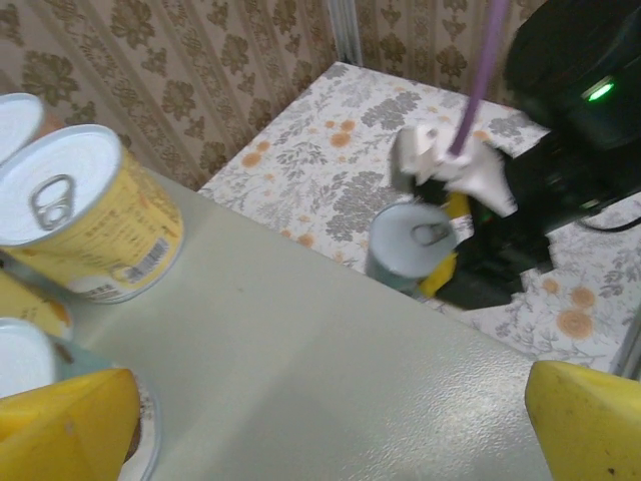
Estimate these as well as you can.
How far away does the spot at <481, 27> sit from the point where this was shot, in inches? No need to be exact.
28
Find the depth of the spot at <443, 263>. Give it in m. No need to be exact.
0.29
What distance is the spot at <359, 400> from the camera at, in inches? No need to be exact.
6
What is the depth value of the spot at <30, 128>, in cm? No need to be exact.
21
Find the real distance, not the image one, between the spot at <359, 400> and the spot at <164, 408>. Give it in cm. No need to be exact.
9
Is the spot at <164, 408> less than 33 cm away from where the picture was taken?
yes
